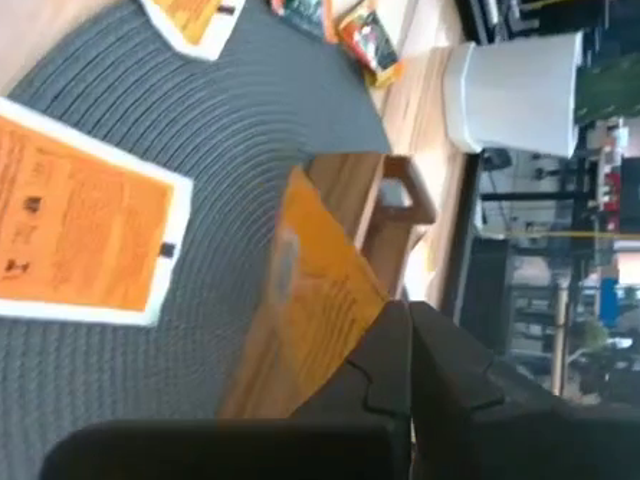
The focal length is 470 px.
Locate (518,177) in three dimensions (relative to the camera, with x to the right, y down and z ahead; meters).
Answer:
(1.667, -0.525, 3.774)

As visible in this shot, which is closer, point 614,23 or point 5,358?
point 5,358

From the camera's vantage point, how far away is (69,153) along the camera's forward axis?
0.17 m

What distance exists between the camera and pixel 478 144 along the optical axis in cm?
55.3

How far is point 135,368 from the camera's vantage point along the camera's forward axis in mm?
198

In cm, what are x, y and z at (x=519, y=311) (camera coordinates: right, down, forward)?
(126.4, 45.1, 283.7)

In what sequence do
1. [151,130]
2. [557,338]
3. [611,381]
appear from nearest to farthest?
[151,130] < [557,338] < [611,381]

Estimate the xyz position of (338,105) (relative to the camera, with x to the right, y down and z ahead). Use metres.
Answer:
(0.014, -0.094, 0.328)

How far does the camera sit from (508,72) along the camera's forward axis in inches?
19.19

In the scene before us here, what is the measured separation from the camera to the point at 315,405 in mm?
61

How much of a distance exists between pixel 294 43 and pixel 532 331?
9.544 feet

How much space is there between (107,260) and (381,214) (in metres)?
0.19

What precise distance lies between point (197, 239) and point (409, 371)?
0.17 m

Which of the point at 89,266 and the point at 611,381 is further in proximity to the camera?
the point at 611,381

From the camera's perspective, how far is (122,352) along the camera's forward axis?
193 millimetres

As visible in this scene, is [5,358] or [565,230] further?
[565,230]

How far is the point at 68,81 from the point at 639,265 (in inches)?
151.01

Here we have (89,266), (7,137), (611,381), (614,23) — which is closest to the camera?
(7,137)

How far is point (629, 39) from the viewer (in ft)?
12.87

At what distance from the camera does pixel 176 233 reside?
20.9 centimetres

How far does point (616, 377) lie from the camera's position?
2.91m

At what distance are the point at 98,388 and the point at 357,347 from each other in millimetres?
144

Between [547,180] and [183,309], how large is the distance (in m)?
3.92
